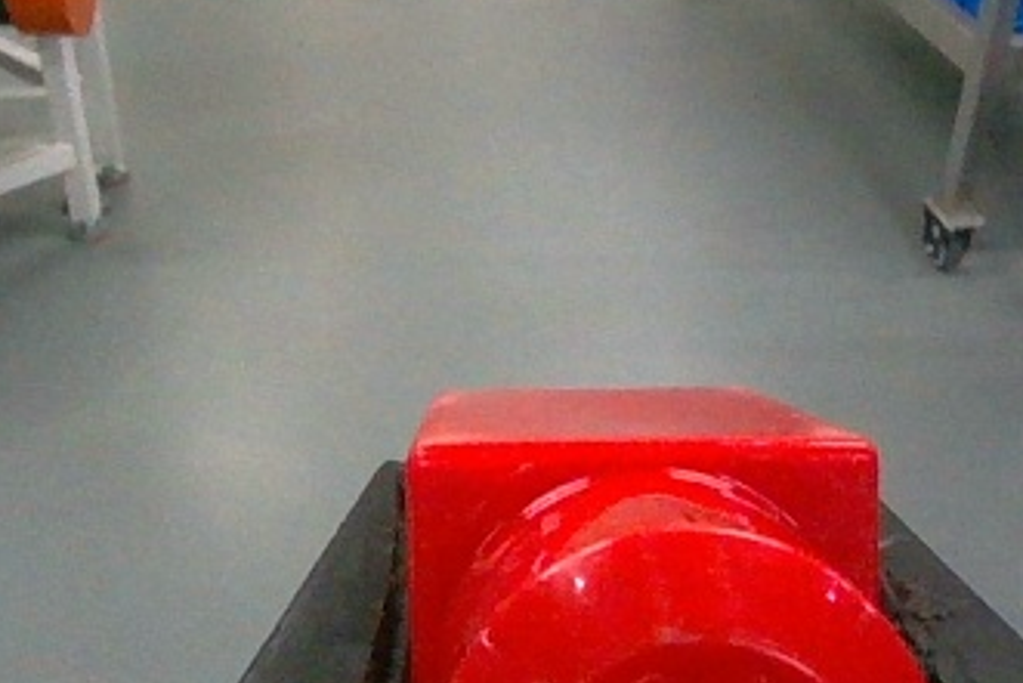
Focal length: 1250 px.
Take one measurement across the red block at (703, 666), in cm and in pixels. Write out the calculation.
Actual size: about 3.1 cm
Opposite edges: (409, 666), (916, 666)
Size in the image = 916 - 409 = 507 px
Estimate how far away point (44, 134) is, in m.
2.249
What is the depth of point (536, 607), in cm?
6.7
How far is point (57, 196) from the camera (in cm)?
223.9
